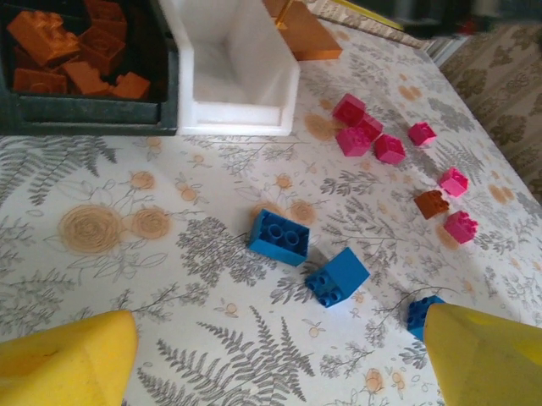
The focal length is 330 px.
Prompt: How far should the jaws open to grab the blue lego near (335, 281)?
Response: 1.2 inches

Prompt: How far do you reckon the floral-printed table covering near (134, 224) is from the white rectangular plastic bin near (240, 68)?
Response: 9.3 inches

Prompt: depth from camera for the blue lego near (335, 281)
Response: 10.6 inches

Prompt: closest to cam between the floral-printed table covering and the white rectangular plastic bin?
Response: the floral-printed table covering

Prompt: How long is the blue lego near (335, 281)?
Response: 1.9 inches

